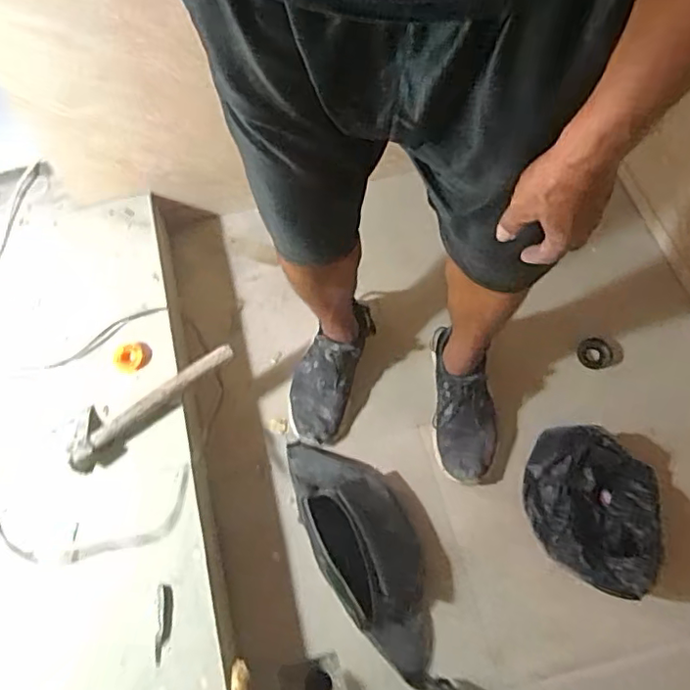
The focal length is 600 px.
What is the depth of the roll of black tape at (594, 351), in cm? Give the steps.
Edge pixels: (576, 354), (613, 354)
Real size across the view ≈ 7.3 cm
Apparent size = 613 - 576 = 37 px
Distance = focal length · real size / apparent size = 600 · 7.3 / 37 = 118.4 cm
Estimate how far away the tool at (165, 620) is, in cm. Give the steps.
Edge pixels: (164, 583), (160, 665)
Real size across the view ≈ 12.1 cm
Apparent size = √((164 - 160)² + (665 - 583)²) = 82 px
Distance = focal length · real size / apparent size = 600 · 12.1 / 82 = 88.5 cm
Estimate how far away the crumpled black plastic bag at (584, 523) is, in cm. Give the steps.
Edge pixels: (594, 425), (595, 588)
Real size across the view ≈ 27.5 cm
Apparent size = √((595 - 594)² + (588 - 425)²) = 163 px
Distance = focal length · real size / apparent size = 600 · 27.5 / 163 = 101.2 cm
